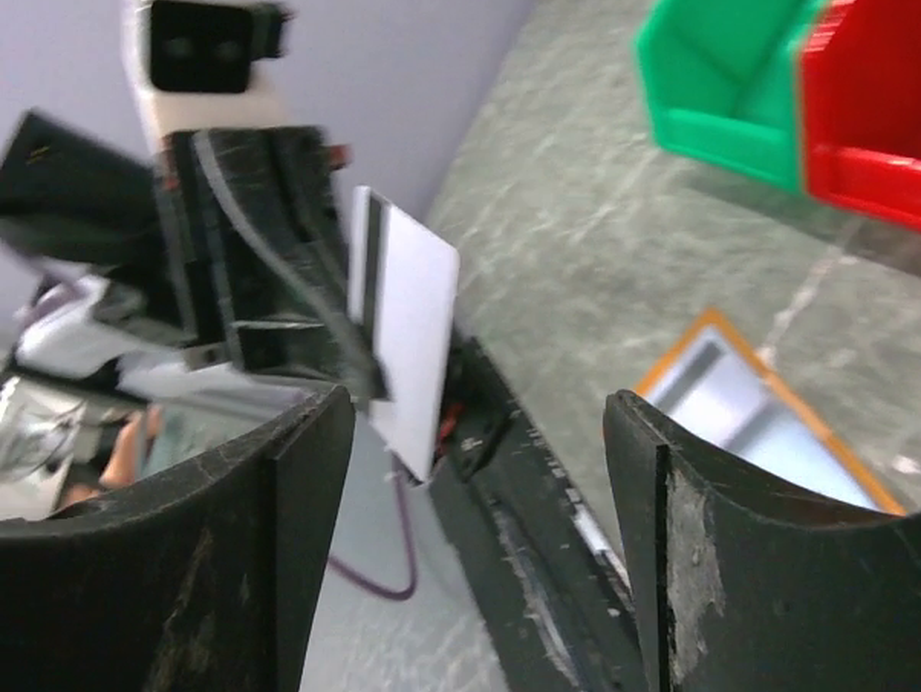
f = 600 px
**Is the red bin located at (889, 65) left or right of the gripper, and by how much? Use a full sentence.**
Taken left-right from the claw, the red bin located at (889, 65) is located 6.4 in right.

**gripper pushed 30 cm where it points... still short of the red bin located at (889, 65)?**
No.

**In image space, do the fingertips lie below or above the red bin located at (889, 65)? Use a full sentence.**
The fingertips appear below the red bin located at (889, 65) in the picture.

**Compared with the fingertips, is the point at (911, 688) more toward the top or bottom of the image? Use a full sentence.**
The point at (911, 688) is closer to the bottom edge than the fingertips.

